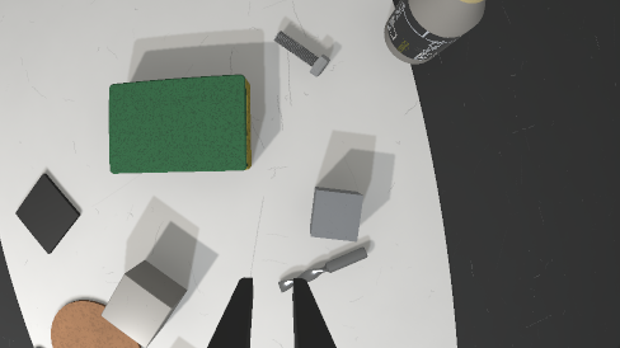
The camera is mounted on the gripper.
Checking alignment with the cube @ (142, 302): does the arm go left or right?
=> left
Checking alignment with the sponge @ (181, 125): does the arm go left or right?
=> left
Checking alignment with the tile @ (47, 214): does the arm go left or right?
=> left
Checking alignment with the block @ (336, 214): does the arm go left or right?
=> right
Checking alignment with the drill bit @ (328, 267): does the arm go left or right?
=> right
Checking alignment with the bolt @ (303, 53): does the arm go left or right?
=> right
